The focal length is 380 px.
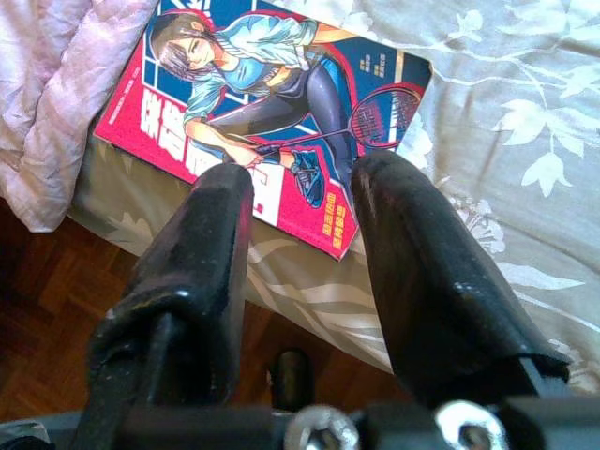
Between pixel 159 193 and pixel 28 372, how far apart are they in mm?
796

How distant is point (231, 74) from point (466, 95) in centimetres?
17.0

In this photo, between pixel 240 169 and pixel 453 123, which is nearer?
pixel 240 169

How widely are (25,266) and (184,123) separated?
2.491ft

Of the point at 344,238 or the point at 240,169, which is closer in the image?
the point at 240,169

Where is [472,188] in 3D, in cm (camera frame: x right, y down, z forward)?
(12.2, -2.4, 26.1)

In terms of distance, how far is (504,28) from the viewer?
10.69 inches

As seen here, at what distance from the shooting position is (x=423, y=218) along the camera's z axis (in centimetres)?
6.7

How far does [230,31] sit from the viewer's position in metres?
0.275

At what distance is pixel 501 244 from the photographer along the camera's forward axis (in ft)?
0.841

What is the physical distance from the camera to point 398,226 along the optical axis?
71 mm

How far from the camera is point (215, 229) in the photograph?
0.068 meters

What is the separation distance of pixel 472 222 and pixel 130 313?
0.245 meters

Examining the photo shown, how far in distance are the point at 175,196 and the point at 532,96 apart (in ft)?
0.876

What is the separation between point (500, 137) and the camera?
0.263 meters

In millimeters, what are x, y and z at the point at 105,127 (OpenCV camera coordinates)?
(-141, -71, 278)

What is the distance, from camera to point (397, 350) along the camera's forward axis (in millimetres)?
82

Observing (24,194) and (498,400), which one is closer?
(498,400)

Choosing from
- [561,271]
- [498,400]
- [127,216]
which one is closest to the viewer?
[498,400]

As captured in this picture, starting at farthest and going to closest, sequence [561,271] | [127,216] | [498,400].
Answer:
1. [127,216]
2. [561,271]
3. [498,400]

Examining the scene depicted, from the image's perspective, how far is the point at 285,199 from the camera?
0.854 ft

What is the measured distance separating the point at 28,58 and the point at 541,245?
38.9 cm

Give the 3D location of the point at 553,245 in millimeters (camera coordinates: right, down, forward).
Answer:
(173, 15, 253)
